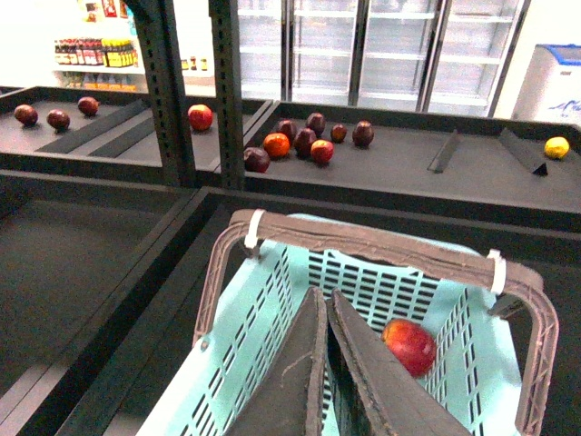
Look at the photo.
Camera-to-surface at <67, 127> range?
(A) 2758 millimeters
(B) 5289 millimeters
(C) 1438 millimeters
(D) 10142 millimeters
C
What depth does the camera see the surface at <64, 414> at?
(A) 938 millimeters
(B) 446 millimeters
B
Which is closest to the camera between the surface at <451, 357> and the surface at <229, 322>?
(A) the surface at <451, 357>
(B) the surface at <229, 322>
B
